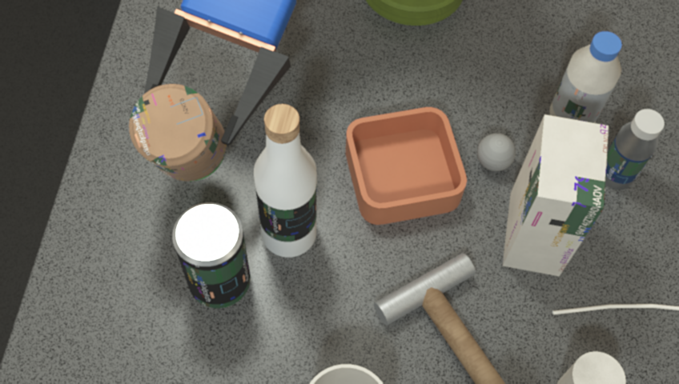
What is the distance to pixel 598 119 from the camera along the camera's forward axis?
103.2cm

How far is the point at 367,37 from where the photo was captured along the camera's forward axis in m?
1.080

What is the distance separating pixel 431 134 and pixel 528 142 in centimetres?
11.3

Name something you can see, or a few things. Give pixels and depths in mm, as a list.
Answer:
- ball (496, 152): 962 mm
- can (212, 254): 807 mm

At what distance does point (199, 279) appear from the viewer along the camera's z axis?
839 millimetres

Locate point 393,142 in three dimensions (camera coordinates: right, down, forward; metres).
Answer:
(0.062, -0.058, 1.007)

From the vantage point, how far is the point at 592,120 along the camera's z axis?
3.284 feet

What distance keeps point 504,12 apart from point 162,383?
24.22 inches

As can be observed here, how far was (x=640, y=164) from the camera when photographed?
3.074 feet

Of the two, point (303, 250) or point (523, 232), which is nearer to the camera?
point (523, 232)

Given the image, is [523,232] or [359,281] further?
[359,281]

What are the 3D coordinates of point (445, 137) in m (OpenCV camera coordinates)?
(0.119, -0.062, 0.980)

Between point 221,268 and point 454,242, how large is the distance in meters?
0.273

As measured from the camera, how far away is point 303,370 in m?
0.883

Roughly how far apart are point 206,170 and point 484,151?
12.25 inches

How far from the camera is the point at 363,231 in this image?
957mm

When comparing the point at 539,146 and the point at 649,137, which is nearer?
the point at 539,146

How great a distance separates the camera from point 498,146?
0.962 meters
